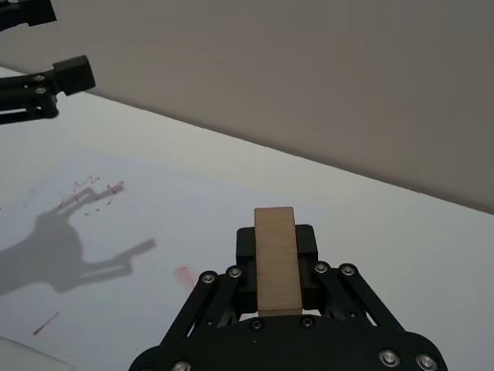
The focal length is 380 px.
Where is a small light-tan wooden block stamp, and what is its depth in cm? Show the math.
Location: (280, 298)
Endpoints: (257, 262), (297, 260)
Apparent span = sqrt((297 - 257)^2 + (262 - 260)^2) = 40 px
True span ≈ 1.6 cm
Distance from the camera = focal length * true span / apparent span = 380 * 1.6 / 40 = 15.2 cm
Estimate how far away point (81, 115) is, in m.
0.494
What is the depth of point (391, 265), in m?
0.330
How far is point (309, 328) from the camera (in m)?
0.108
